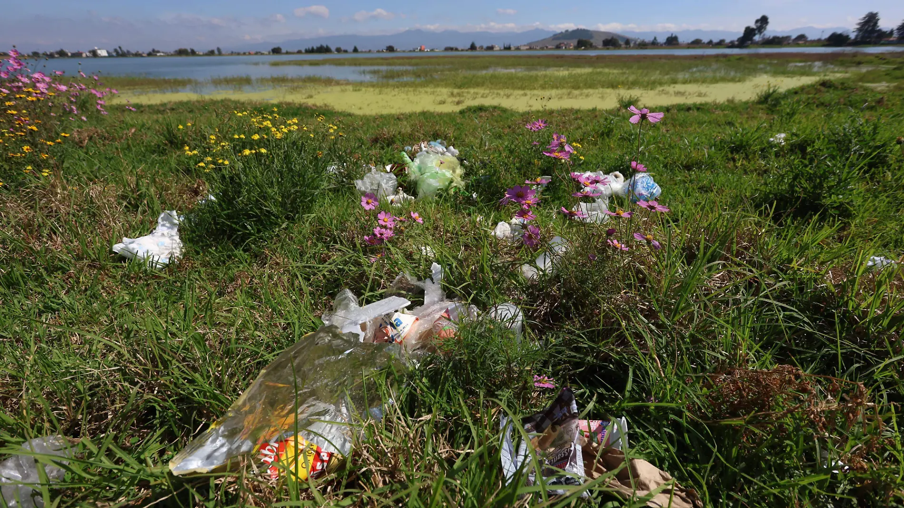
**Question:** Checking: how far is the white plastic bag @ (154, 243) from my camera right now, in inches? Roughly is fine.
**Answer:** I'd estimate 54 inches.

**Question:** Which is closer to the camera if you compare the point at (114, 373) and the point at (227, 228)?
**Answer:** The point at (114, 373), by the look of it.

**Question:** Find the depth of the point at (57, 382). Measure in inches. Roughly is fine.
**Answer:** Maybe 39 inches.

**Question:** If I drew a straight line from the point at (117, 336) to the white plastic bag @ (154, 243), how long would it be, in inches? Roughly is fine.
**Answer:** Close to 15 inches.

